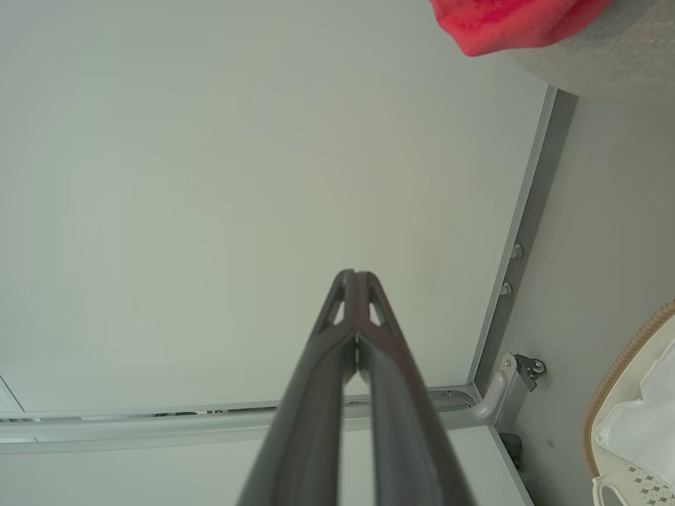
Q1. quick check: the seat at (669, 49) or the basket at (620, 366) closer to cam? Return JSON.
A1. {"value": "seat"}

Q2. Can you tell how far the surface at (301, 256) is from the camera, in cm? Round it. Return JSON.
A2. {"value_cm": 71}

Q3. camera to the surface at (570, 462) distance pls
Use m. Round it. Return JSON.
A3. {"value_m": 0.65}

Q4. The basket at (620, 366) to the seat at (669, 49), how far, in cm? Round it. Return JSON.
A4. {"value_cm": 36}

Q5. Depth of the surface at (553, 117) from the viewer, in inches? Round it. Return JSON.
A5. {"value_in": 25}

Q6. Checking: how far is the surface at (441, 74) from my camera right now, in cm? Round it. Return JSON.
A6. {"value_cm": 57}

